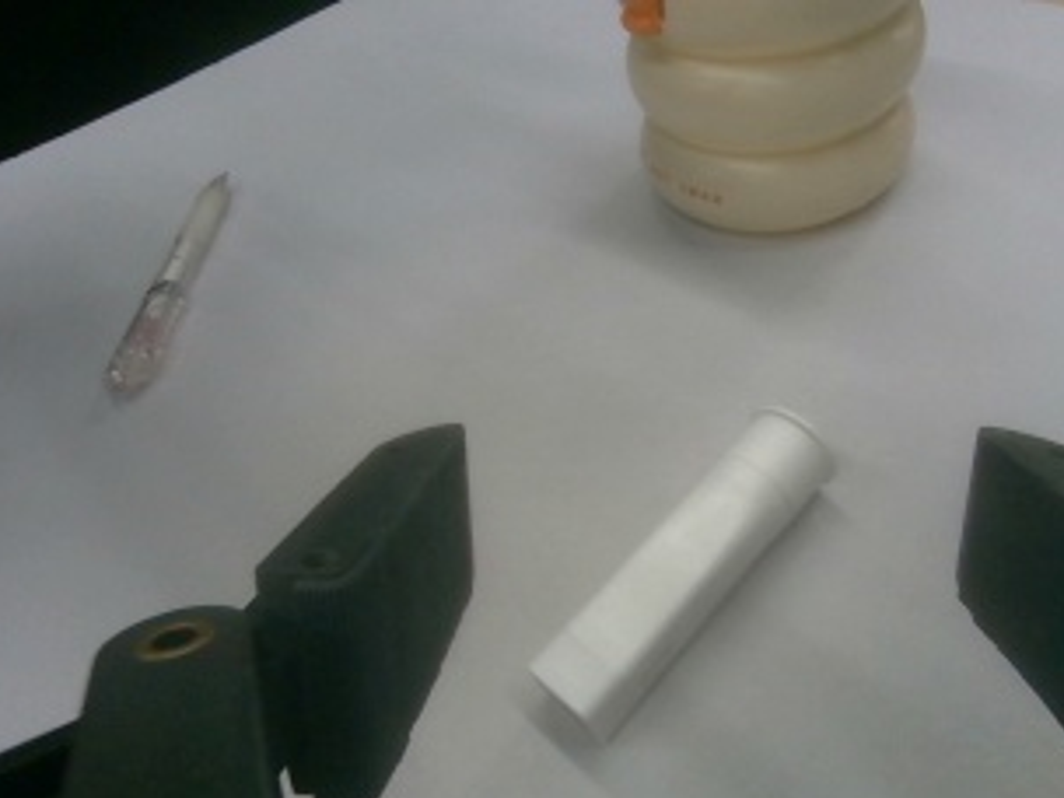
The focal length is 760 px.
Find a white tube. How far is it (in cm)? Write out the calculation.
Pixel: (687, 565)
Edges: (554, 721), (809, 429)
Apparent size = sqrt((809 - 554)^2 + (721 - 429)^2) = 388 px
True size: about 9.4 cm
Distance from the camera = focal length * true size / apparent size = 760 * 9.4 / 388 = 18.4 cm
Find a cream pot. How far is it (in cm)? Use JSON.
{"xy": [778, 106], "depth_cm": 23.5}
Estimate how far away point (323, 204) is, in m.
0.340
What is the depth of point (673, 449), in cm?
22.3
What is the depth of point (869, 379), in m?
0.229
